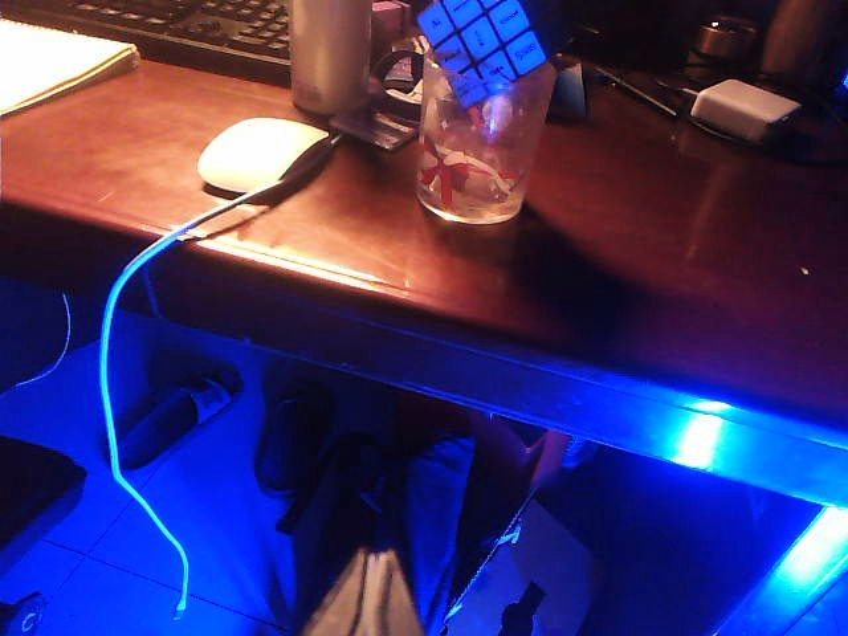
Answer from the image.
The gap from the gripper tips to the cup seen at x=478, y=146 is around 30.2 cm.
